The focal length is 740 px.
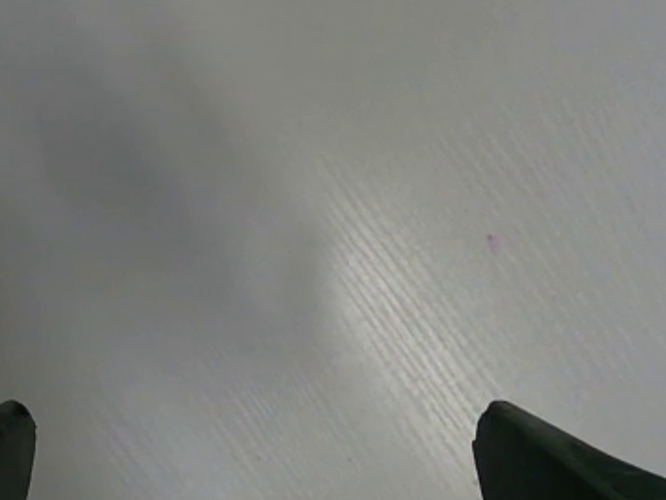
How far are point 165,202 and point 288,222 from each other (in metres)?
0.052

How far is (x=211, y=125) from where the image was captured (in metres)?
0.303

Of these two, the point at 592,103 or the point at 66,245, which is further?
the point at 592,103

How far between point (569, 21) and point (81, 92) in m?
0.203

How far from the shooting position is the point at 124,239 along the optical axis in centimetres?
30.2

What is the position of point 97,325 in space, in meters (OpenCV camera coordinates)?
(-0.100, 0.032, 0.303)

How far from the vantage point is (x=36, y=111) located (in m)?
0.295

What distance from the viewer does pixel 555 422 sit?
0.329 m

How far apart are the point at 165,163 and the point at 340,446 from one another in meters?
0.143

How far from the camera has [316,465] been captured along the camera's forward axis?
0.318 meters

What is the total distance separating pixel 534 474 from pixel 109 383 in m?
0.228

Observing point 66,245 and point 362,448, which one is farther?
point 362,448

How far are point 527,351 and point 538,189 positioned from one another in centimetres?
7.0

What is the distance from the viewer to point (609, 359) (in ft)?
1.080

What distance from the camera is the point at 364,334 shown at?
316mm

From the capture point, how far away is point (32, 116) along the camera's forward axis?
295 millimetres

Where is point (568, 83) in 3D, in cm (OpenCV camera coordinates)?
(9.6, -6.8, 31.9)

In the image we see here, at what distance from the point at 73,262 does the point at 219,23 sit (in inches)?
4.53

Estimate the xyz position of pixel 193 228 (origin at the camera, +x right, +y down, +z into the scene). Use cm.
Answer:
(-5.9, -0.9, 30.5)

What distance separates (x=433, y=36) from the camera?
1.022 feet

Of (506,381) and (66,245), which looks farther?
(506,381)
